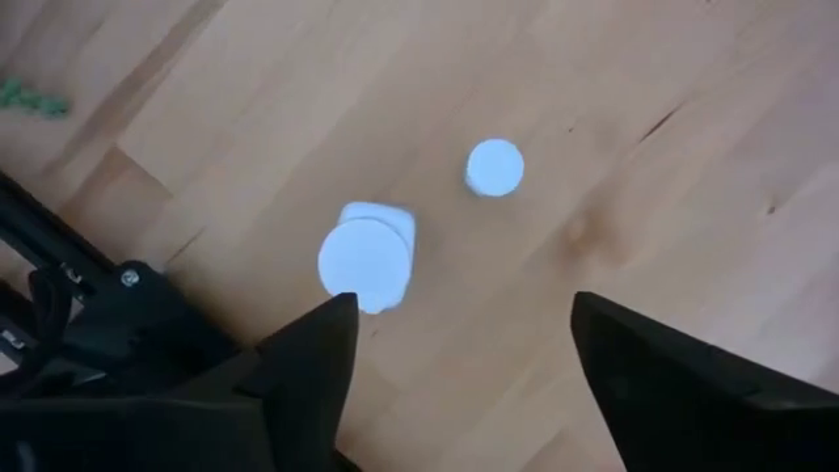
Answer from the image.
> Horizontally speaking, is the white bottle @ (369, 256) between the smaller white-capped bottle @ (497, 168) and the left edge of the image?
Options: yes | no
yes
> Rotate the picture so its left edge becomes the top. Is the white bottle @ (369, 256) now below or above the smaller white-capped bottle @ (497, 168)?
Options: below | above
above
